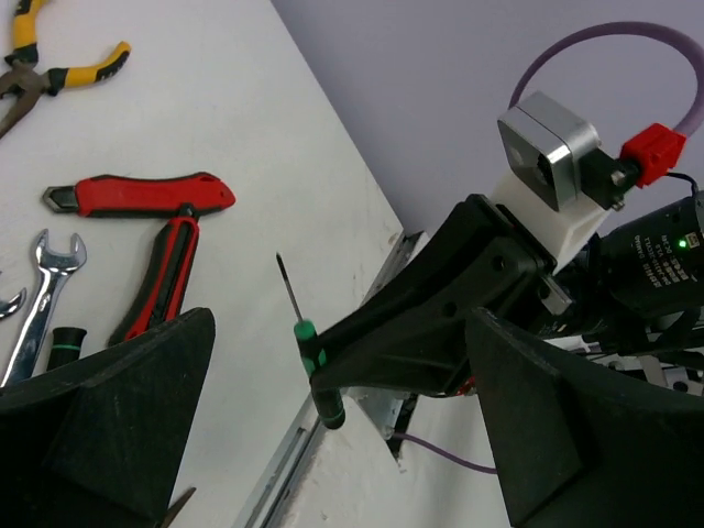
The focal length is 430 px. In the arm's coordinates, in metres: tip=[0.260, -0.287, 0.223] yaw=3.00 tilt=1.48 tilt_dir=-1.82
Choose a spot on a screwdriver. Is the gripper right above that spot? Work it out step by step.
Screwdriver: pixel (328, 400)
Going straight down, the gripper lands at: (69, 412)
Offset right in the picture ≈ 0.070 m
Offset up in the picture ≈ -0.003 m
Picture right, in the arm's axes = (cos(yaw), sin(yaw)) = (cos(3.00), sin(3.00)) = (-0.990, 0.141)
Picture up, in the arm's axes = (-sin(yaw), cos(yaw)) = (-0.141, -0.990)
Move = offset right × picture right + offset up × picture up = 0.070 × (-0.990, 0.141) + (-0.003) × (-0.141, -0.990) = (-0.069, 0.013) m
Target = tip + move = (0.260, -0.287) + (-0.069, 0.013) = (0.191, -0.274) m
Length of the move = √((-0.069)² + 0.013²) = 0.070 m
Lined up (within 0.02 m)? 0.070 ≥ 0.02, so no
